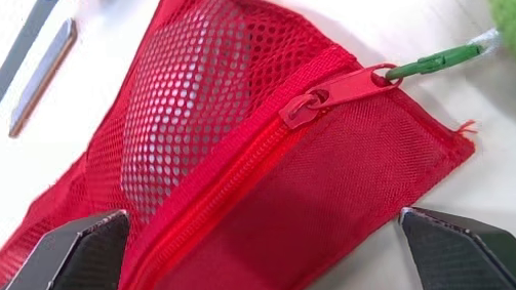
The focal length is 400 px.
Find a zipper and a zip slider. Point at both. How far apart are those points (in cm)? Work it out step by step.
Zipper: pixel (282, 133), depth ≈ 11.0 cm
Zip slider: pixel (361, 83), depth ≈ 10.4 cm
Gap in the image plane ≈ 2.3 cm
Depth gap = 11.0 - 10.4 = 0.6 cm
Total distance = sqrt(gap in the image plane^2 + depth gap^2) = sqrt(2.3^2 + 0.6^2) = 2.4 cm
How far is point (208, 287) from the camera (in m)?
0.121
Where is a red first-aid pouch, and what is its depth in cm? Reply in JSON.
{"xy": [250, 149], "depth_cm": 11.2}
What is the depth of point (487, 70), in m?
0.096
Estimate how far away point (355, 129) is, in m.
0.105
